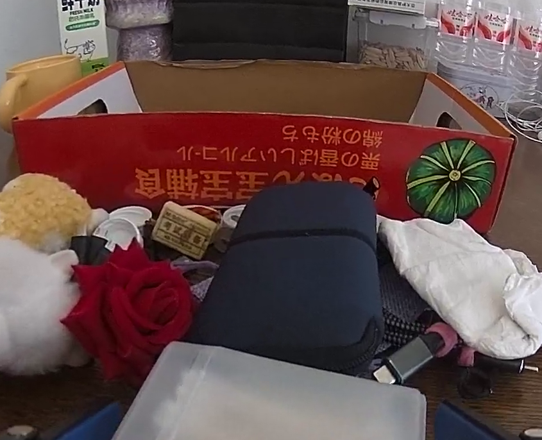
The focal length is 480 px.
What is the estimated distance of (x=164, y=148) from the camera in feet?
0.942

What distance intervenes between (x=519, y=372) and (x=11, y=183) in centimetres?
27.2

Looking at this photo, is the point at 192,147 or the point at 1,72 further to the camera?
the point at 1,72

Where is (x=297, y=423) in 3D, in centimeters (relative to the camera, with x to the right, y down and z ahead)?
(0.7, 5.5, 12.1)

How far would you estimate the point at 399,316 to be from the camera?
0.642 ft

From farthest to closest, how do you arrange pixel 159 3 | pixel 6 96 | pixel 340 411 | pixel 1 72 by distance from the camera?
pixel 1 72 → pixel 159 3 → pixel 6 96 → pixel 340 411

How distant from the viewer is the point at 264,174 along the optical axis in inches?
11.53

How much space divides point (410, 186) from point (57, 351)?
0.222 m

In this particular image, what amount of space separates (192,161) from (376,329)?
0.170 metres

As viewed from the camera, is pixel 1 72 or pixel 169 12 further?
pixel 1 72

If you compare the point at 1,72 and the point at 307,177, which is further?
the point at 1,72

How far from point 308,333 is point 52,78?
47.1 cm

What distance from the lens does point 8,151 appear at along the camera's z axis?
1.491ft

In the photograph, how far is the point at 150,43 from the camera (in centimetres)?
70.6

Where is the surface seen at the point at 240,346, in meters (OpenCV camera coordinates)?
(-0.011, 0.043, 0.161)

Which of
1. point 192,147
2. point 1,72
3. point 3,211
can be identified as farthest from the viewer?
point 1,72

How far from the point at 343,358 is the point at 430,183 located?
0.554 feet

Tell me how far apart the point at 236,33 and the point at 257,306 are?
1.907 feet

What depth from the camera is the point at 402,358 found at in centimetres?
17.2

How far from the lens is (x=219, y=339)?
0.165 m

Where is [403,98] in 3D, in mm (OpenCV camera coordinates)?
(138, -132, 483)

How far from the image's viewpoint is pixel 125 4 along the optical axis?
658 millimetres

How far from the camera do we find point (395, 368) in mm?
169
